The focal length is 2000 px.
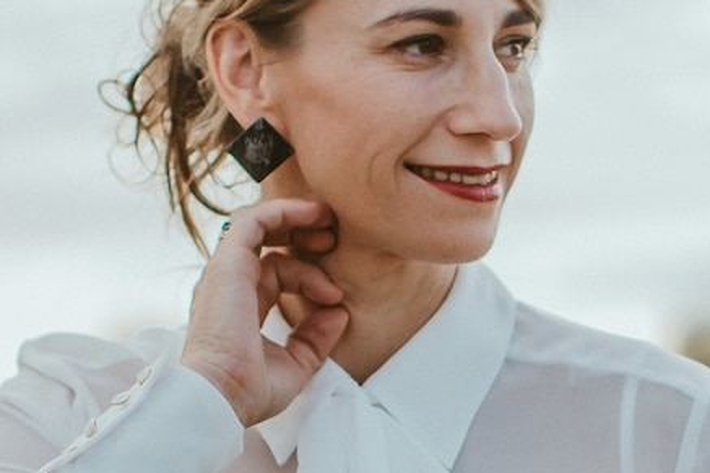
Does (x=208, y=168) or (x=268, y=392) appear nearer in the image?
(x=268, y=392)

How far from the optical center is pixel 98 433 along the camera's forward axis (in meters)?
2.82

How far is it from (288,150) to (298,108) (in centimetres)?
9

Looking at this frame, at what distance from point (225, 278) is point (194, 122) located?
0.59 metres

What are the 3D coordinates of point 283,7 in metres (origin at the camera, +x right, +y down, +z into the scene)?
(-0.11, -0.35, 3.03)

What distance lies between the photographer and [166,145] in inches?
142

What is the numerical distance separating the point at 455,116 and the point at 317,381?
1.58ft

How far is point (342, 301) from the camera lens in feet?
10.2

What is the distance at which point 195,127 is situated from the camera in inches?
136

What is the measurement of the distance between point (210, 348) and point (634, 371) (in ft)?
2.06

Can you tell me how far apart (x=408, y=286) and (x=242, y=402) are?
0.35 metres

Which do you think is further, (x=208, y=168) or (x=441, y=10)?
(x=208, y=168)

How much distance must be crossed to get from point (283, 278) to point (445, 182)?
1.09ft

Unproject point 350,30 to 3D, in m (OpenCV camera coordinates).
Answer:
(-0.01, -0.30, 2.93)

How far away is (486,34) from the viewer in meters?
2.89

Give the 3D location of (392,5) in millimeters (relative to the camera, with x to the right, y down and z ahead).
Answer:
(54, -335, 2897)

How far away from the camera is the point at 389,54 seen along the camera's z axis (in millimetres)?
2884

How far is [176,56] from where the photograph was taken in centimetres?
351

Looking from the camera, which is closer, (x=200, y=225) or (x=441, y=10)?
(x=441, y=10)

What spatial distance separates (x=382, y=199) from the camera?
291 centimetres

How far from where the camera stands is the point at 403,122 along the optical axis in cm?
286
